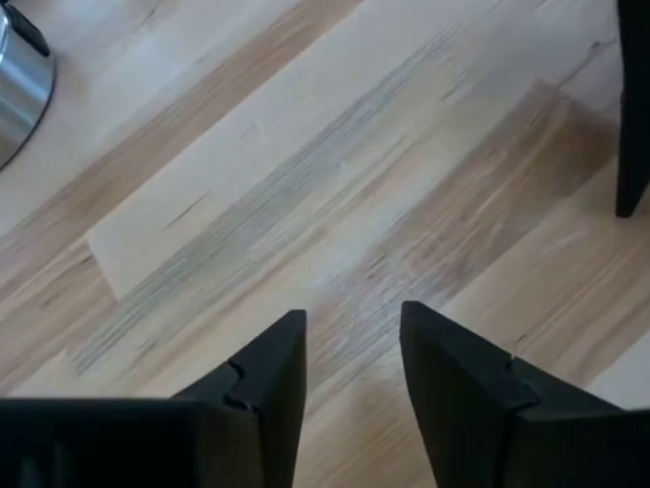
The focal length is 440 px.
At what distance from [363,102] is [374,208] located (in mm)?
50

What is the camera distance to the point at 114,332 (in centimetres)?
17.8

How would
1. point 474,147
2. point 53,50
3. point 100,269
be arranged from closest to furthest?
point 474,147 → point 100,269 → point 53,50

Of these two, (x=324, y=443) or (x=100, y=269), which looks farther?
(x=100, y=269)

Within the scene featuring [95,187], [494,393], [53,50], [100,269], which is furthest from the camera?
[53,50]

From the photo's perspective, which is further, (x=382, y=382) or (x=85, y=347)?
(x=85, y=347)

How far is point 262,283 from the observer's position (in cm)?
16.8

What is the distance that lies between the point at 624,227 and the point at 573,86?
5.7cm

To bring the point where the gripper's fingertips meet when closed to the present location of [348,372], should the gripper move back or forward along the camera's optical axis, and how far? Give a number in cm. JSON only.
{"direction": "forward", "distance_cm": 3.7}

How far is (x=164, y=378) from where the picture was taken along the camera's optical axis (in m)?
0.17

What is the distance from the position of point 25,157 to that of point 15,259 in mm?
63

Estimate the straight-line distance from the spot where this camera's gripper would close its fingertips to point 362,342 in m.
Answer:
0.04

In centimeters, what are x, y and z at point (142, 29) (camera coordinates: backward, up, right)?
(-25.0, 12.4, -10.5)

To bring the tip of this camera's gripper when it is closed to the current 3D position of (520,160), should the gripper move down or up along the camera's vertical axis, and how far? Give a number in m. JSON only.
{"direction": "up", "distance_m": 0.050}

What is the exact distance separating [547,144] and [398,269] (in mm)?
69

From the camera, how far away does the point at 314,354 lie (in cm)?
15.2

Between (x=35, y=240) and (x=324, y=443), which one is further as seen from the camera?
(x=35, y=240)

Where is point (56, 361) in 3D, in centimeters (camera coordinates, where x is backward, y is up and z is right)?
(-18.2, -5.0, -11.4)

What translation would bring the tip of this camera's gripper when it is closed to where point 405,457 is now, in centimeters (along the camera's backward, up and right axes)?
(-2.2, -4.5, 1.6)

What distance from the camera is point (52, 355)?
18.3cm

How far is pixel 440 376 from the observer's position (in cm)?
8.1

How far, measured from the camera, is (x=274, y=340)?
0.262ft

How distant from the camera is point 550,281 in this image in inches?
5.47

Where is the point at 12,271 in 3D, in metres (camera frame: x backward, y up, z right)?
(-0.208, -0.014, -0.152)

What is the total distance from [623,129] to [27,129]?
0.28m

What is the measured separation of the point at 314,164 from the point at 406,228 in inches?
1.91

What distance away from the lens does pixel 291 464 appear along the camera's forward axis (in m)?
0.08
